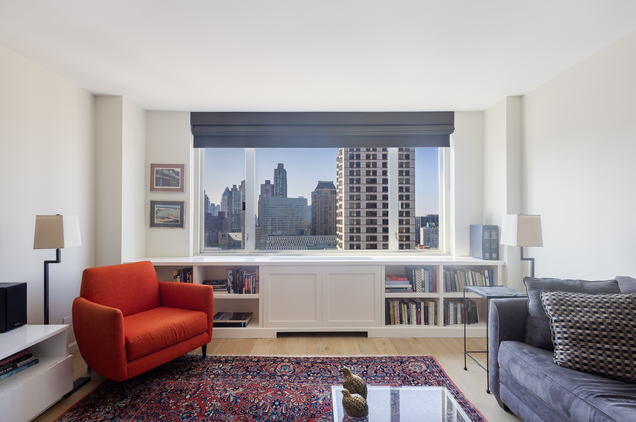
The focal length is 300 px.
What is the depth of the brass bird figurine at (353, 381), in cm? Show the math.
Endpoints: (343, 367), (366, 399)
Real span ≈ 20.0 cm
Span in pixels = √((366 − 343)² + (399 − 367)²) = 39 px
Depth = focal length × real span ÷ span in pixels = 300 × 20.0 ÷ 39 = 153.8 cm
